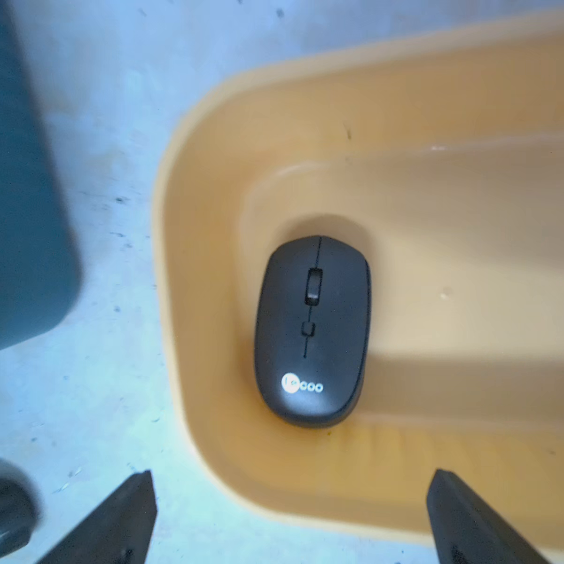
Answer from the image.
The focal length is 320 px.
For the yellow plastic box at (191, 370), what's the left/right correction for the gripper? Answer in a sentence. To line the gripper up with the yellow plastic box at (191, 370), it needs to move 0.045m left.
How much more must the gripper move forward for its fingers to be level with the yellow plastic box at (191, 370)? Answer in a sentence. The forward distance from the fingertips along the gripper's pointing direction to the yellow plastic box at (191, 370) is 0.046m.
